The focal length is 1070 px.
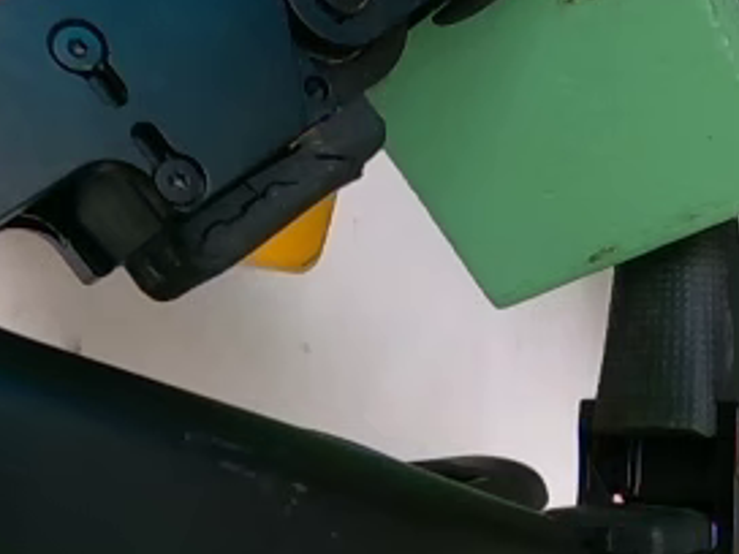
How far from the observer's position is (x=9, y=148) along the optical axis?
0.075 metres

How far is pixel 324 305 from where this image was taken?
340 mm

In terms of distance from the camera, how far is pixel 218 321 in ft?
1.035

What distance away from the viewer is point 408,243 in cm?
35.9

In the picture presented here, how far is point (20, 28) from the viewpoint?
76 millimetres

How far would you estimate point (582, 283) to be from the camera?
421 millimetres

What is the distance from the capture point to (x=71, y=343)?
0.944 feet

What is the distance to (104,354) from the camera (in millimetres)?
294

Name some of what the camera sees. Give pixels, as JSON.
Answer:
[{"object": "green block", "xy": [596, 104]}]
